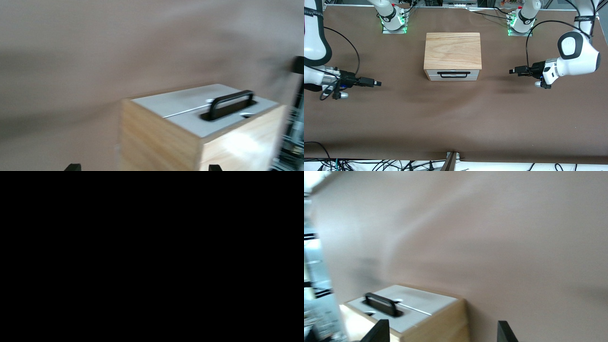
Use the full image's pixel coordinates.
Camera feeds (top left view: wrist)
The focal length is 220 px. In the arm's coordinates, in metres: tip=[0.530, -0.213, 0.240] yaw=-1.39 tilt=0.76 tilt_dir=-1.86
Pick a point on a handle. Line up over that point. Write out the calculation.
Handle: at (230, 104)
Spot straight below the gripper: (50, 81)
Gap right in the picture: about 0.275 m
Gap up in the picture: about -0.078 m
Picture right, in the arm's axes = (cos(yaw), sin(yaw)) = (cos(-1.39), sin(-1.39)) = (0.180, -0.984)
Picture up, in the arm's axes = (-sin(yaw), cos(yaw)) = (0.984, 0.180)
Move = gap right * picture right + gap up * picture up = 0.275 * (0.180, -0.984) + (-0.078) * (0.984, 0.180) = (-0.027, -0.285) m
New position = tip + move = (0.530, -0.213) + (-0.027, -0.285) = (0.503, -0.498) m
Distance to move = sqrt((-0.027)^2 + (-0.285)^2) = 0.286 m
Already lined up (within 0.02 m)? 0.286 >= 0.02, so no
